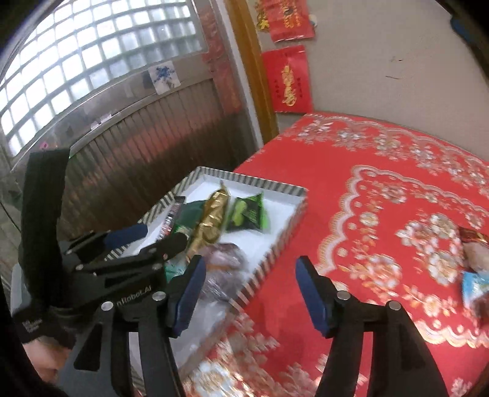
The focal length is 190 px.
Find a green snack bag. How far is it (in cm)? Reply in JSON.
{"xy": [249, 214], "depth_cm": 25.3}
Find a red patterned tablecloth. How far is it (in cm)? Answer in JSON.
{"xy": [382, 214], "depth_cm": 22.7}
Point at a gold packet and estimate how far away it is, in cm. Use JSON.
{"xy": [212, 220], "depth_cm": 25.7}
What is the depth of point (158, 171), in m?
0.469
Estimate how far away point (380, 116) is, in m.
0.450
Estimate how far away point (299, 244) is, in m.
0.234
